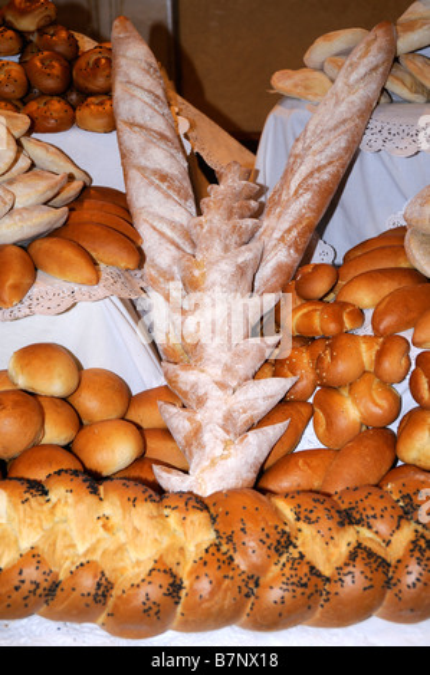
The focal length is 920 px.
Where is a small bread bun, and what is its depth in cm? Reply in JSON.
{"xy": [42, 463], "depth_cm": 105.5}
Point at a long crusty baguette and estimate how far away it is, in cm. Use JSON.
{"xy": [321, 157], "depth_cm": 130.8}
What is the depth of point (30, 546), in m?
0.933
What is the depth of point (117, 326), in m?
1.209
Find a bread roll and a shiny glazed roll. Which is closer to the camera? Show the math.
Bread roll: at (104, 244), depth ≈ 119.6 cm
Shiny glazed roll: at (94, 71), depth ≈ 146.3 cm
Comparison: 119.6 < 146.3
Answer: bread roll
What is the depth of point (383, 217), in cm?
147.5
